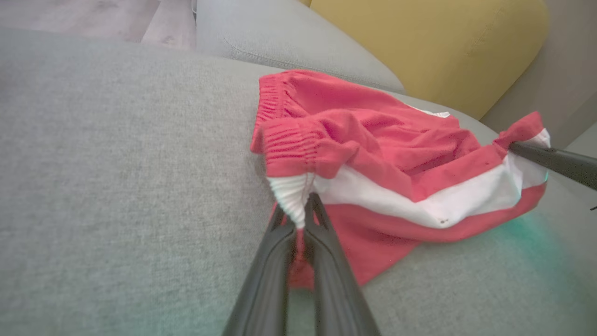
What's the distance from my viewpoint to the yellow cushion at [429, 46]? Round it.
About 67 cm.

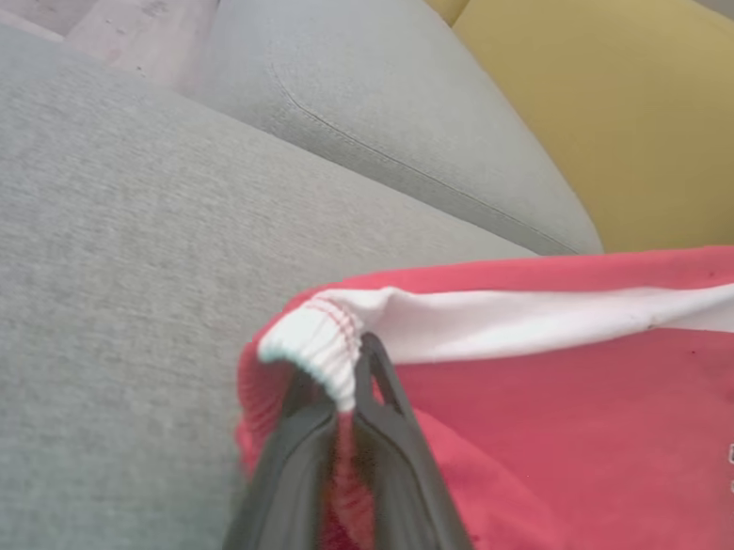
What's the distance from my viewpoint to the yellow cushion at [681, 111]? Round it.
About 73 cm.

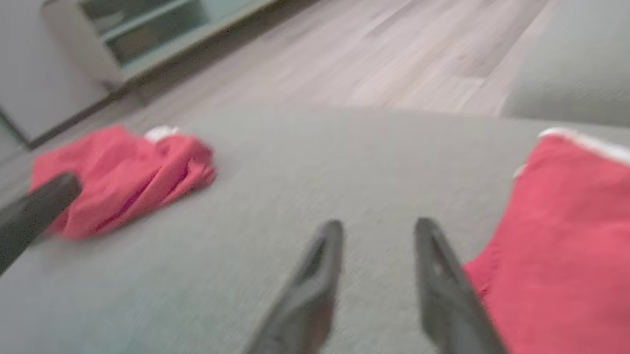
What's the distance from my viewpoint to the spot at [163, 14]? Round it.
About 209 cm.

